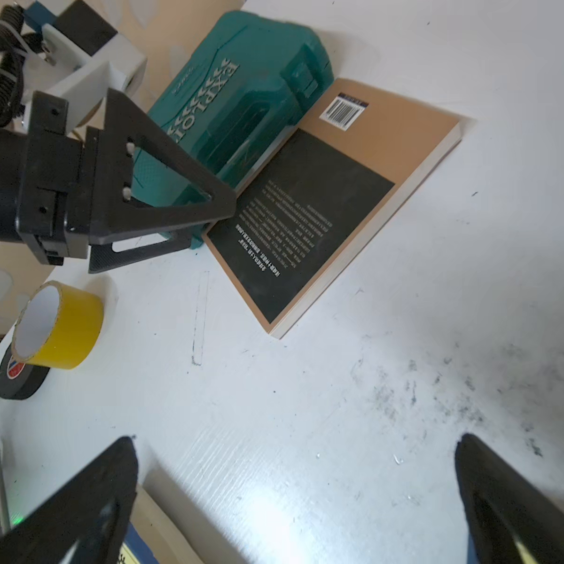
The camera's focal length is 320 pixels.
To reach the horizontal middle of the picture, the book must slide left.
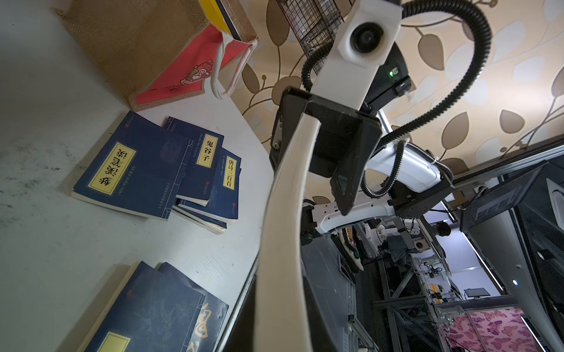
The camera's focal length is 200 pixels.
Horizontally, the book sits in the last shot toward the left.
